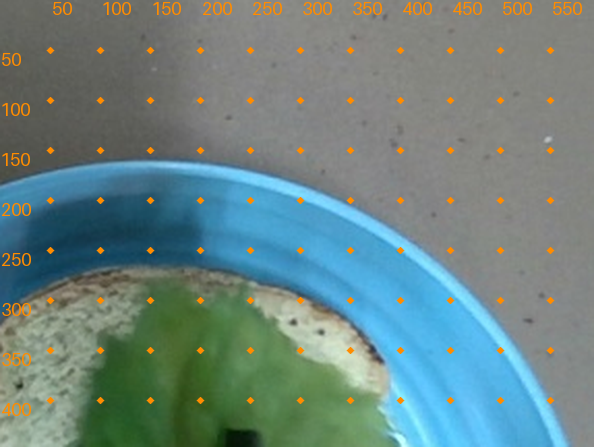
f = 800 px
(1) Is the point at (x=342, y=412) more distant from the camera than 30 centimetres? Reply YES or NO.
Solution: NO
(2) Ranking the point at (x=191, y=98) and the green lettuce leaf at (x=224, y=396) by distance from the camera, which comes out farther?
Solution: the point at (x=191, y=98)
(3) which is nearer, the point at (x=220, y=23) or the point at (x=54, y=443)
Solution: the point at (x=54, y=443)
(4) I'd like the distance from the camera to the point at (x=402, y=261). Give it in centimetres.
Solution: 18.4 centimetres
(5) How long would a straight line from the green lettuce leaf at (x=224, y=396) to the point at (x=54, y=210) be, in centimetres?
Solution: 5.8 centimetres
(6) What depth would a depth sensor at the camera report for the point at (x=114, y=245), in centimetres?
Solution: 18.4 centimetres
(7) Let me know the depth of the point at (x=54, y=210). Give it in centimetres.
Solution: 17.6 centimetres
